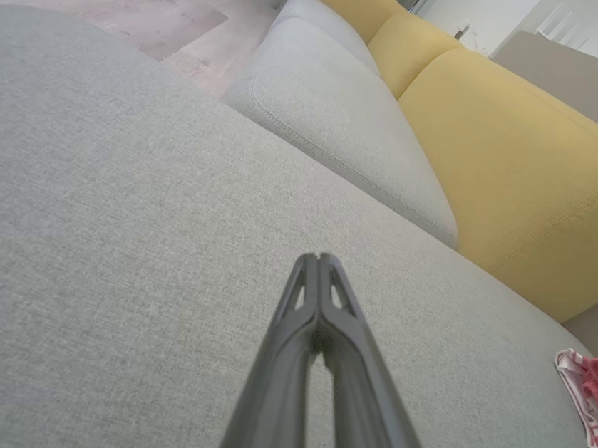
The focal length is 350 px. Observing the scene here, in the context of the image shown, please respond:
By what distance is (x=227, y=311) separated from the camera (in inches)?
8.24

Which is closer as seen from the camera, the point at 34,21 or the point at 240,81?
the point at 34,21

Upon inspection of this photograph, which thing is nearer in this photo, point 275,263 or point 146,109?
point 275,263

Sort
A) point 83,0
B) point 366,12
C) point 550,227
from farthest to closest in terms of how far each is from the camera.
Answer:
point 366,12
point 83,0
point 550,227

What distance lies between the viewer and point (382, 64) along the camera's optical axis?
1977 millimetres

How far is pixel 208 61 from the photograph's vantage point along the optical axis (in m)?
1.479

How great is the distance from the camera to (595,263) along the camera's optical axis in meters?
0.650

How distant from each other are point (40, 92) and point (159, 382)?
0.745 ft

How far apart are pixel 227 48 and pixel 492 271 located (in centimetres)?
159.4

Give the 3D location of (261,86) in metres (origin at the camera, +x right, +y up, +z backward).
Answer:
(-0.067, 0.247, -0.635)

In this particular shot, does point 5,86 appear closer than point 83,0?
Yes

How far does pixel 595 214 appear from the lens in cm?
60.2

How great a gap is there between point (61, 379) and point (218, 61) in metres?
1.620

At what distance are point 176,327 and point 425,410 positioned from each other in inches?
7.27

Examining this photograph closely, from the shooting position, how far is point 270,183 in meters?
0.335

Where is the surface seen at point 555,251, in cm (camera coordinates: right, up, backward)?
(50.4, -5.3, -65.0)

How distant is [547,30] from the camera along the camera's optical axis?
153.4cm

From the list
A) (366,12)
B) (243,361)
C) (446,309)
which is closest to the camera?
(243,361)

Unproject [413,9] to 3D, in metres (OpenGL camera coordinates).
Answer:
(1.044, 1.966, -3.150)

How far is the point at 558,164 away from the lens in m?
0.676

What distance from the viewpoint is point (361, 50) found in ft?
6.059

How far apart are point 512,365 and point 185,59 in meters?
1.445

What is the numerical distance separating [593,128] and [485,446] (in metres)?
0.763
